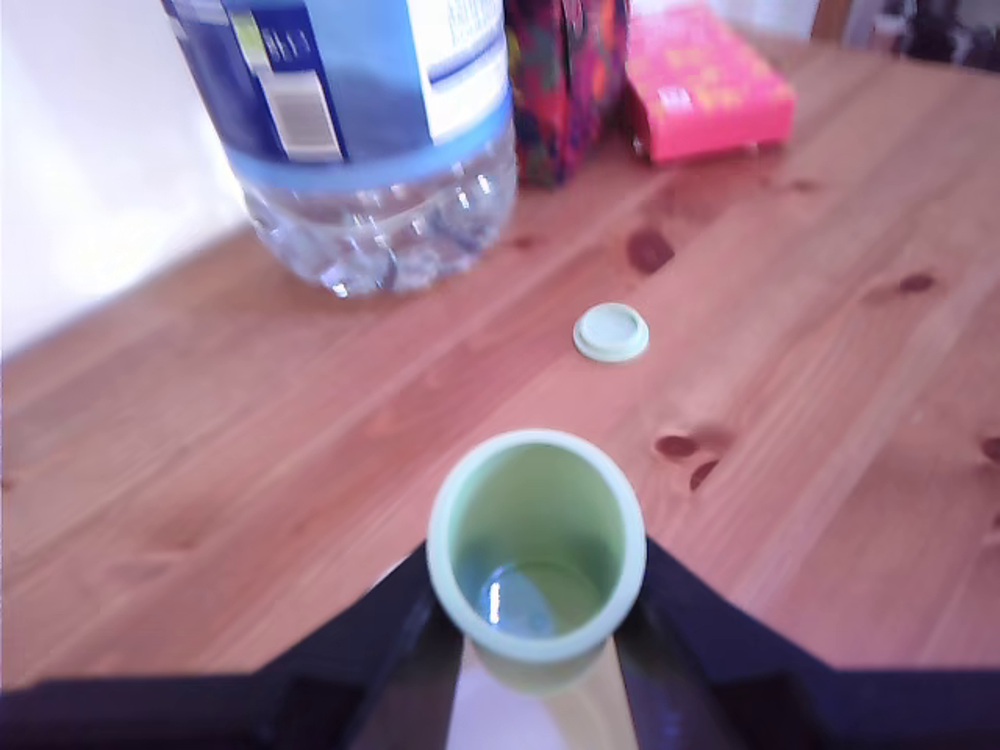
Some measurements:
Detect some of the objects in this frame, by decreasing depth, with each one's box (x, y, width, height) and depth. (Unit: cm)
1. pink box: [627, 5, 168, 157]; 45.4 cm
2. plastic water bottle: [162, 0, 355, 297]; 31.7 cm

